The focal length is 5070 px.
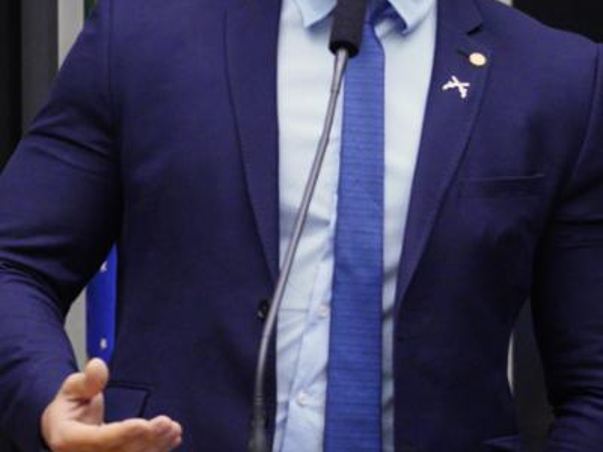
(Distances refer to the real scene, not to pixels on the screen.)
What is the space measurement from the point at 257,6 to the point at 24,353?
1.99ft

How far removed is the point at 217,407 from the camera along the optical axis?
15.7 feet

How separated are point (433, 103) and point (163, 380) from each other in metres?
0.39

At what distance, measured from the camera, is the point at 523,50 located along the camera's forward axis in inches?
203

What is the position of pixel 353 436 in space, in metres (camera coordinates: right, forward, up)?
(0.05, 4.69, -0.19)

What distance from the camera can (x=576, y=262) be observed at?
5.11 meters

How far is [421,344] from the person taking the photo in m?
4.80

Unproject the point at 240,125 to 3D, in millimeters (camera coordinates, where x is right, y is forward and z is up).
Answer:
(-59, 4875, 96)

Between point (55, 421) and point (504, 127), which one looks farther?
point (504, 127)

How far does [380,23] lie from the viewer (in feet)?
16.7

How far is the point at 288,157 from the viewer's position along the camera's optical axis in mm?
4859

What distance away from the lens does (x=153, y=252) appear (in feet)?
16.0

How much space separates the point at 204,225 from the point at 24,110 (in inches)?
206

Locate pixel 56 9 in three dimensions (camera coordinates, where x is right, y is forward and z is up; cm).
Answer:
(-47, 976, 42)

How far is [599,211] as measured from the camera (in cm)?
512

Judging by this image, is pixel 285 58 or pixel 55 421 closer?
pixel 55 421

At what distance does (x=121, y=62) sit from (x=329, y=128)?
2.72 feet

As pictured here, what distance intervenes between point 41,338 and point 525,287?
59 centimetres

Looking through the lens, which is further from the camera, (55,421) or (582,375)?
(582,375)

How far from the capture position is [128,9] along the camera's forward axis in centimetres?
514

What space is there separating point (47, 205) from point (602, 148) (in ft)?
1.95
